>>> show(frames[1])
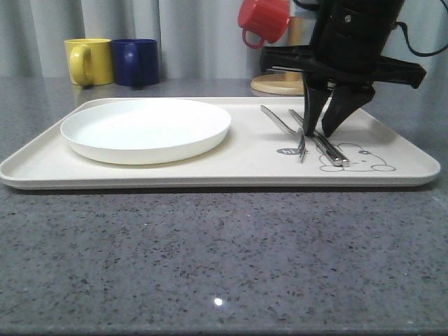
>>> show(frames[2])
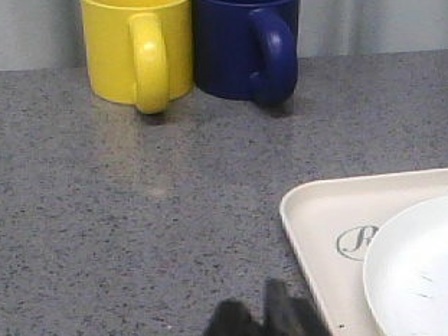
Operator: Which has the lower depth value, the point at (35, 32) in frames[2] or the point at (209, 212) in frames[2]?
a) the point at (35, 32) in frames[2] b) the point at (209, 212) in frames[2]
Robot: b) the point at (209, 212) in frames[2]
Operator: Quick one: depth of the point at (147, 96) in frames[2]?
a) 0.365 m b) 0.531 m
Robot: b) 0.531 m
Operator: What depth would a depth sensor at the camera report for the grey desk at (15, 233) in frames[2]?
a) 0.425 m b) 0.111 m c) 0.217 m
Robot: a) 0.425 m
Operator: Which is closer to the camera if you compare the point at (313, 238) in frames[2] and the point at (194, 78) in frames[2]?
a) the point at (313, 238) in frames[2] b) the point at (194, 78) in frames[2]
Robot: a) the point at (313, 238) in frames[2]
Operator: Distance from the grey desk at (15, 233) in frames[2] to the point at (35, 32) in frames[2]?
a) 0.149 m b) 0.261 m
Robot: b) 0.261 m
